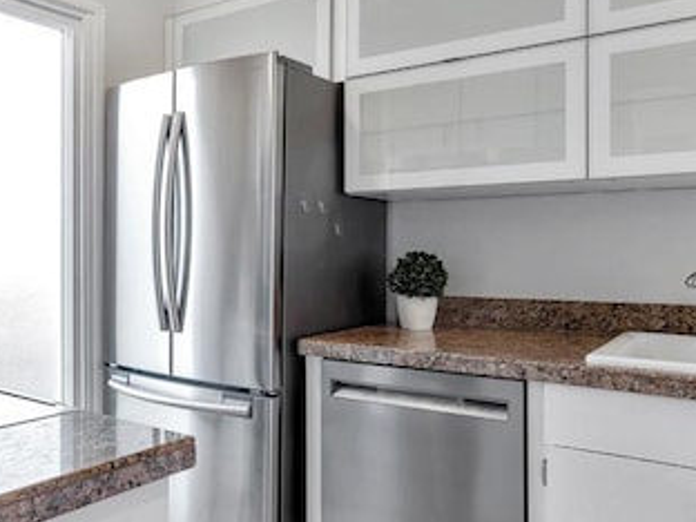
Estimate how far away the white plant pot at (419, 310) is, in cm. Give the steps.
Edges: (394, 302), (439, 302)
Actual span ≈ 15.3 cm
Span in the image = 439 - 394 = 45 px
Focal length ≈ 680 px
Depth = focal length * actual span / span in the image = 680 * 15.3 / 45 = 231.2 cm
